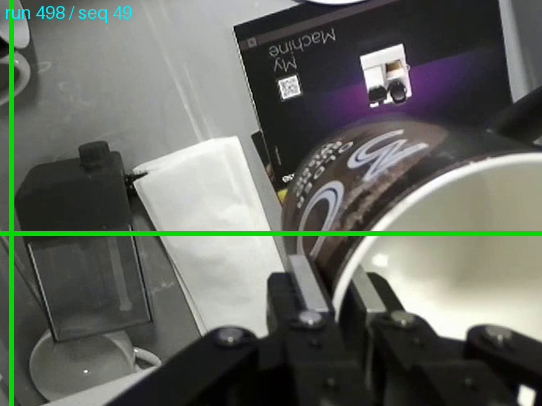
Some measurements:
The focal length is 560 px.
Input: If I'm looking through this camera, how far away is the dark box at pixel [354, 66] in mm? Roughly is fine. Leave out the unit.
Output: 486
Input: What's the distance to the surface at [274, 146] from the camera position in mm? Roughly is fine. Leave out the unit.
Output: 502
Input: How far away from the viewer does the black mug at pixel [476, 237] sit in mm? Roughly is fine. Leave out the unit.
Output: 229
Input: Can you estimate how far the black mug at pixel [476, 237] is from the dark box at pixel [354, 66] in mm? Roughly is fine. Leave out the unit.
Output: 288
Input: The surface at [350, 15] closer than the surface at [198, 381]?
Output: no
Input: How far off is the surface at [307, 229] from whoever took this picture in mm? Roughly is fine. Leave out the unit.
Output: 187
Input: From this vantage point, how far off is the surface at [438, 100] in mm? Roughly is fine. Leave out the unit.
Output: 500
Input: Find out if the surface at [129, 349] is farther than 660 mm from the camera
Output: no
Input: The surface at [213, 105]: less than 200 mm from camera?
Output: no
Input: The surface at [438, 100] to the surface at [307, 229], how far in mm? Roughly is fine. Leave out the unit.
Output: 353
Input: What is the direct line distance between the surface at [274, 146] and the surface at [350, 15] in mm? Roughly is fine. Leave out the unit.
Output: 123
